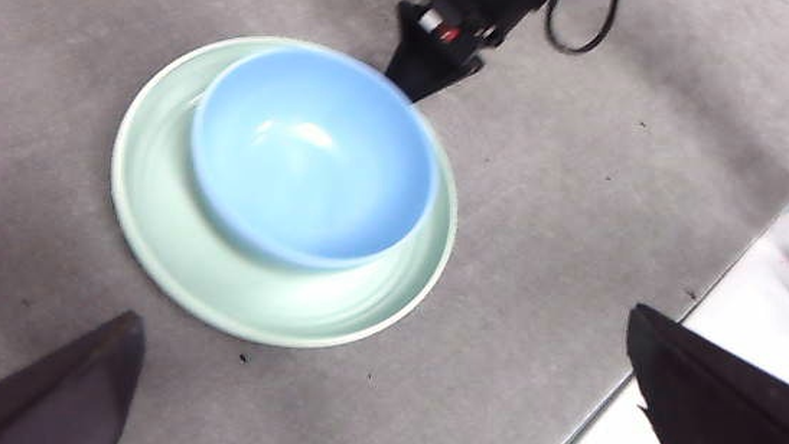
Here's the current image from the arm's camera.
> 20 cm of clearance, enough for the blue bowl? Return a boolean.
True
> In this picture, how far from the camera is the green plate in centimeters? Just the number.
37.1
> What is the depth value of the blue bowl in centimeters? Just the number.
42.8
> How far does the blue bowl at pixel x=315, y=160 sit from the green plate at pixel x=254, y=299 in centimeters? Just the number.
10.1
